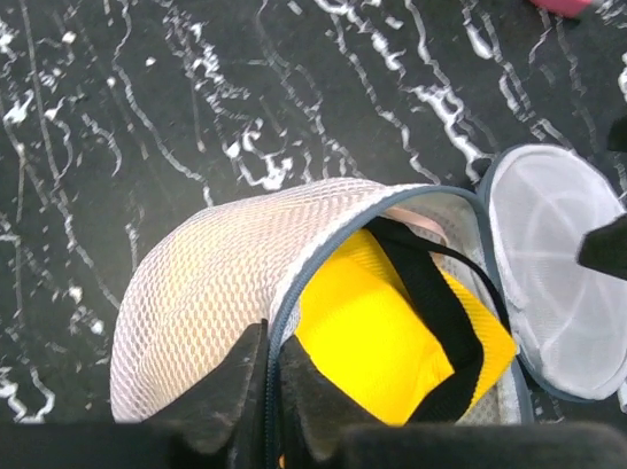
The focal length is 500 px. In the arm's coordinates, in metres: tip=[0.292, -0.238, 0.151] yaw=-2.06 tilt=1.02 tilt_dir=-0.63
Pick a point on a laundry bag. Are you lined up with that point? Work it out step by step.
Laundry bag: at (202, 282)
Going straight down, the gripper lands at: (223, 339)
Gap right in the image ≈ -0.019 m
Gap up in the image ≈ 0.019 m
Image right, in the arm's axes = (cos(yaw), sin(yaw)) = (cos(-2.06), sin(-2.06)) = (-0.470, -0.883)
Image up, in the arm's axes = (-sin(yaw), cos(yaw)) = (0.883, -0.470)
Move = gap right * image right + gap up * image up = -0.019 * (-0.470, -0.883) + 0.019 * (0.883, -0.470) = (0.026, 0.008) m
Goal = tip + move = (0.292, -0.238) + (0.026, 0.008) = (0.318, -0.230) m
Length of the move = sqrt(0.026^2 + 0.008^2) = 0.027 m
Lined up (within 0.02 m)? 0.027 >= 0.02, so no
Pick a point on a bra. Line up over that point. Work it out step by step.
Bra: at (363, 328)
Going straight down, the gripper lands at: (223, 339)
Gap right in the image ≈ 0.046 m
Gap up in the image ≈ 0.004 m
Image right, in the arm's axes = (cos(yaw), sin(yaw)) = (cos(-2.06), sin(-2.06)) = (-0.470, -0.883)
Image up, in the arm's axes = (-sin(yaw), cos(yaw)) = (0.883, -0.470)
Move = gap right * image right + gap up * image up = 0.046 * (-0.470, -0.883) + 0.004 * (0.883, -0.470) = (-0.018, -0.042) m
Goal = tip + move = (0.292, -0.238) + (-0.018, -0.042) = (0.274, -0.280) m
Length of the move = sqrt((-0.018)^2 + (-0.042)^2) = 0.046 m
Lined up to begin with (within 0.02 m)? 0.046 >= 0.02, so no
